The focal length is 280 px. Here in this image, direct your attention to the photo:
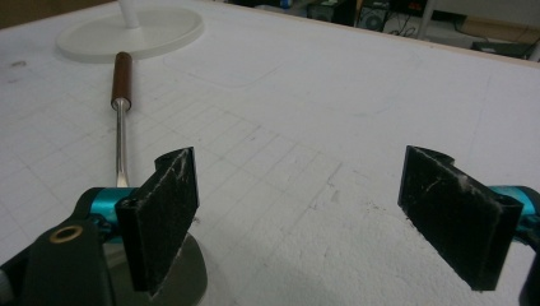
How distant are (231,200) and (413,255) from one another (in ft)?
0.37

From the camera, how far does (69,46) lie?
1.219ft

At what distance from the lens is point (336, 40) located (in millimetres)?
384

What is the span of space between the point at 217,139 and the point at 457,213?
7.34 inches

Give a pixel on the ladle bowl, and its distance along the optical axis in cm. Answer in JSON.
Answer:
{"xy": [191, 273], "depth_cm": 13.9}

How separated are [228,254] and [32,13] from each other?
6.558ft

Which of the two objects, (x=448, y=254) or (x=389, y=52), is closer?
(x=448, y=254)

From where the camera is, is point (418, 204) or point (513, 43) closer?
point (418, 204)

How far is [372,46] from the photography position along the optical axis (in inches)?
14.29

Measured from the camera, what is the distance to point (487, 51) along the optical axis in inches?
67.90

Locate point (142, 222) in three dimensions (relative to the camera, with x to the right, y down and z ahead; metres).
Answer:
(-0.029, 0.016, 0.063)

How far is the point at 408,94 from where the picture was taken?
27.3cm

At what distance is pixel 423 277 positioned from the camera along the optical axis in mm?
143

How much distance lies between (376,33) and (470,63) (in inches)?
5.32

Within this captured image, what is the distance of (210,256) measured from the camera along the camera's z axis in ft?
0.51

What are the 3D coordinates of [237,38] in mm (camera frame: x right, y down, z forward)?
(-47, -164, 400)

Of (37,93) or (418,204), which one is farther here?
(37,93)

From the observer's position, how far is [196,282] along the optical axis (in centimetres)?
13.7
